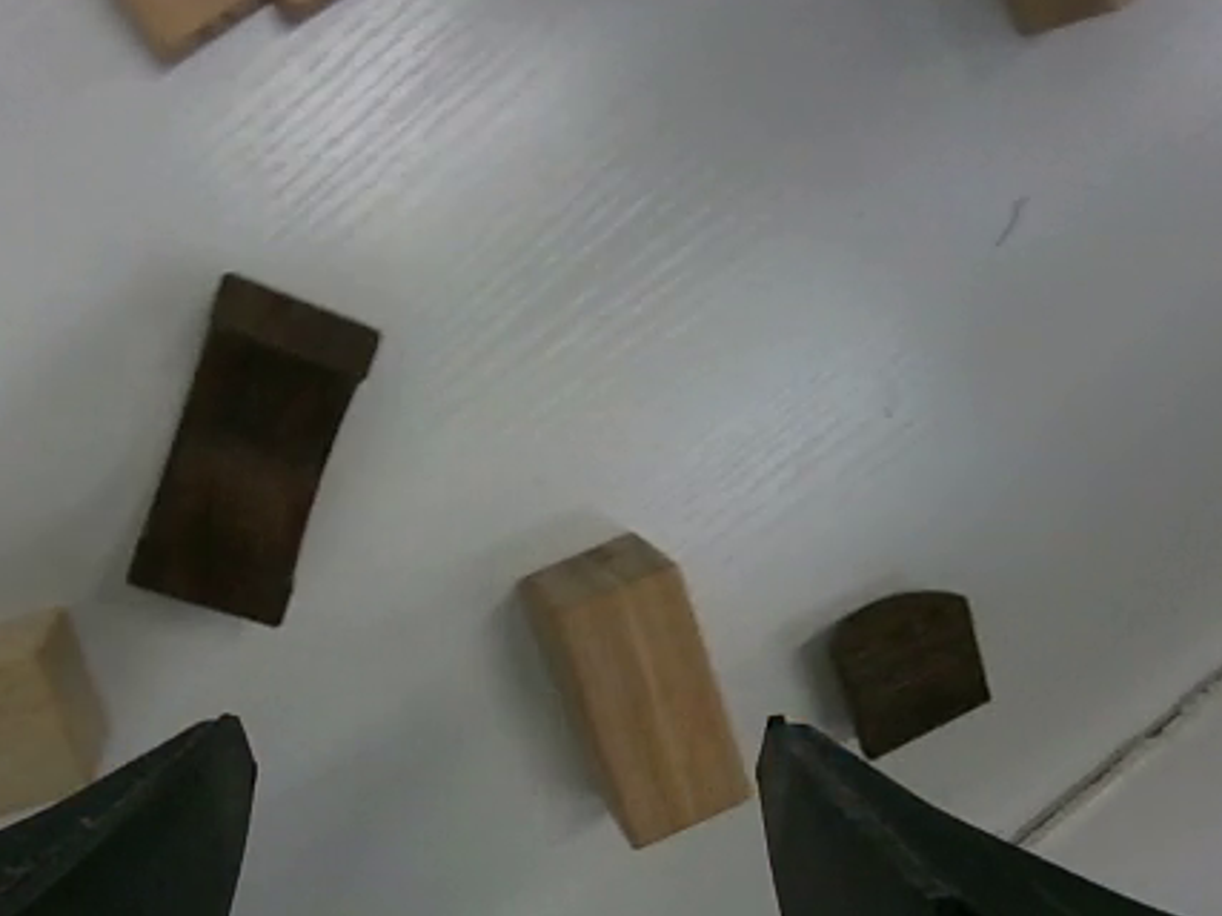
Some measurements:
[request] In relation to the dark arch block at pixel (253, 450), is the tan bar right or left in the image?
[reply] Right.
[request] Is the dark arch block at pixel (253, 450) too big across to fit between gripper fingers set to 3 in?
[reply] No.
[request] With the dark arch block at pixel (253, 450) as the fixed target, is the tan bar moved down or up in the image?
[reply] Up.
